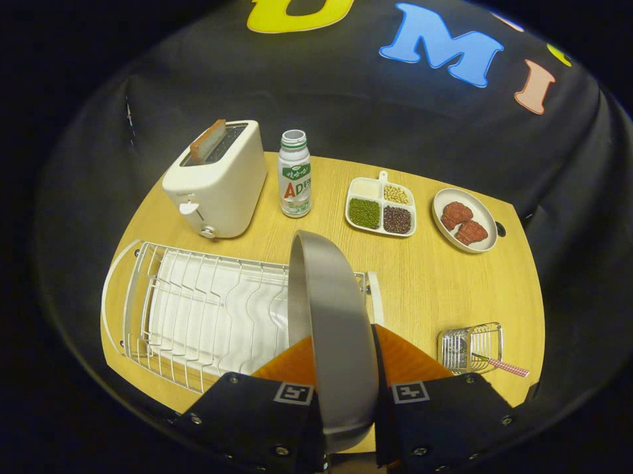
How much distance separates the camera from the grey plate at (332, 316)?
86 mm
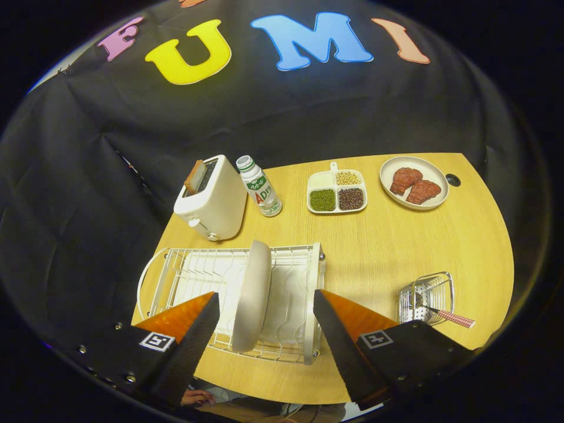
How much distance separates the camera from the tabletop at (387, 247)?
368 mm
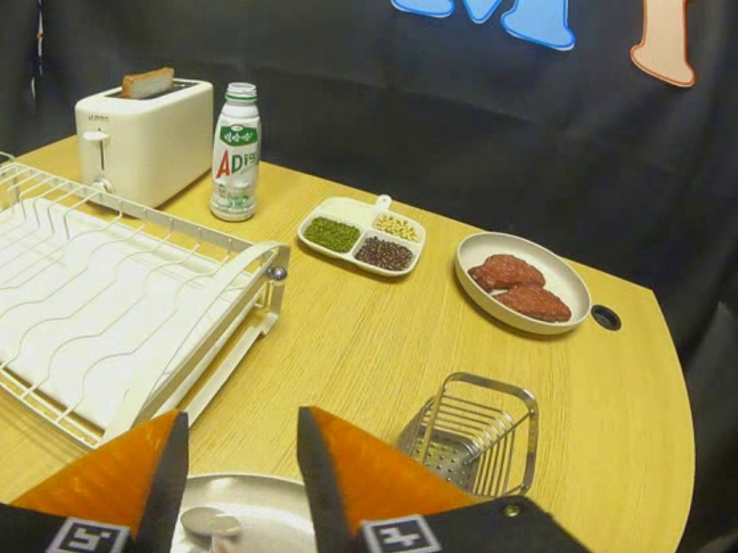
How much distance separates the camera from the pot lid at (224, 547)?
206 mm
